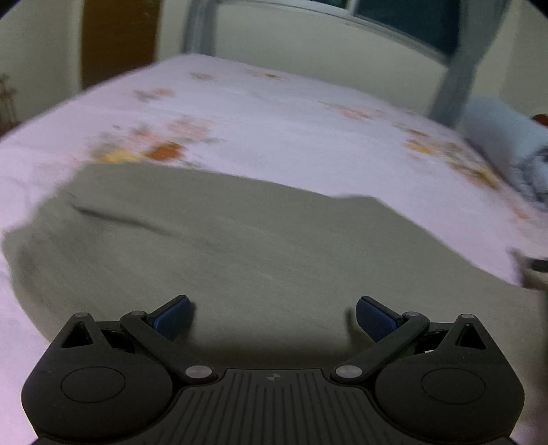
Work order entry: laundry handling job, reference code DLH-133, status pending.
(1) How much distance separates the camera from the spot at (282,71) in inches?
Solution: 52.6
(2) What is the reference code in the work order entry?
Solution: The reference code is DLH-133.
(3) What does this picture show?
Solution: A black two-fingered gripper is held over a greyish-green piece of cloth spread on a bed with a pale, flower-patterned cover.
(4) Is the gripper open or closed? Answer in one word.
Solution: Open
